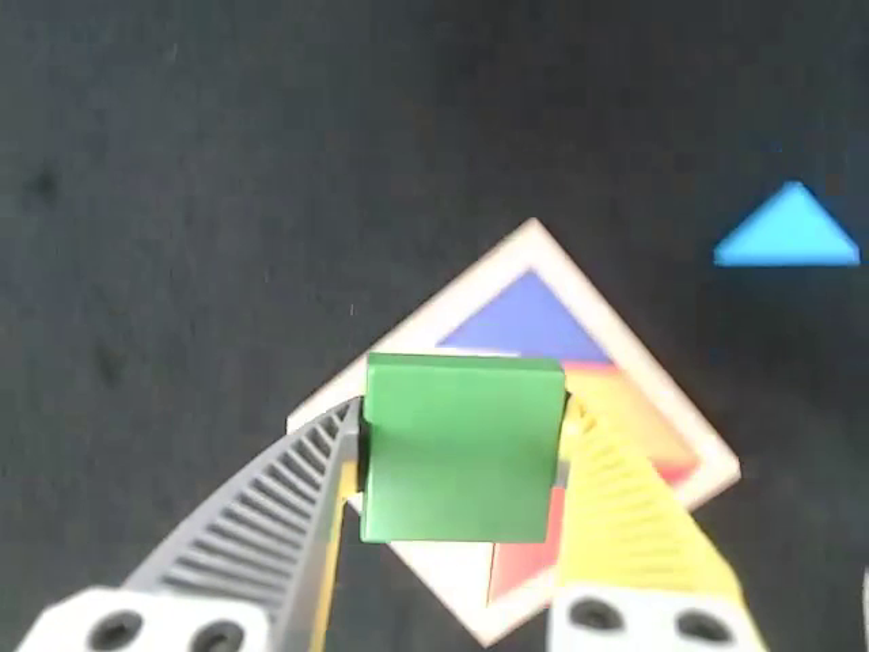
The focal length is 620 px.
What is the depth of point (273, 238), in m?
0.22
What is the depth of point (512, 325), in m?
0.22
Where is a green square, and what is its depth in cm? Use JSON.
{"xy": [463, 465], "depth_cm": 12.0}
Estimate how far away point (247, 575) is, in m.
0.08
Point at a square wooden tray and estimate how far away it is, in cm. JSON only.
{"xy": [531, 234], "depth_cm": 21.6}
